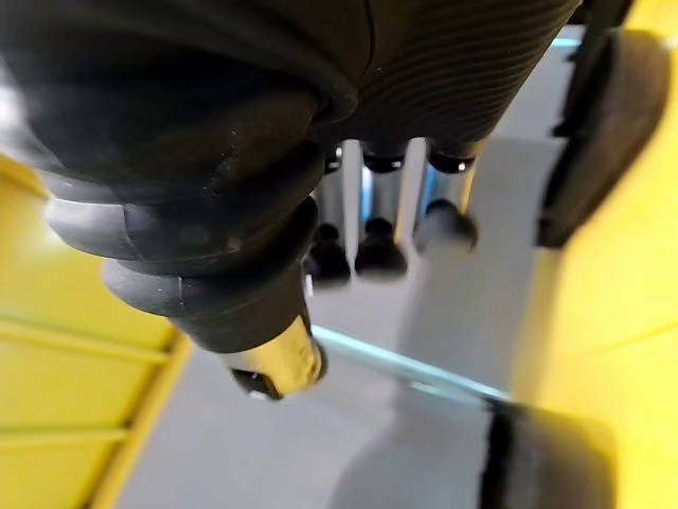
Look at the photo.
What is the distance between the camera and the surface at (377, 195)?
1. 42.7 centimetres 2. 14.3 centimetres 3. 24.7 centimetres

2

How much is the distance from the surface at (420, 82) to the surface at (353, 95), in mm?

21 millimetres

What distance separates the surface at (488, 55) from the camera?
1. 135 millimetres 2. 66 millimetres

2

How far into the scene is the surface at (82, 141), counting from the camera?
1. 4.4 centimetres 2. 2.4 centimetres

1

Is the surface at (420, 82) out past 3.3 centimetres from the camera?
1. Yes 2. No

1

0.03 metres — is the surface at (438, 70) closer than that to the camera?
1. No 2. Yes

1

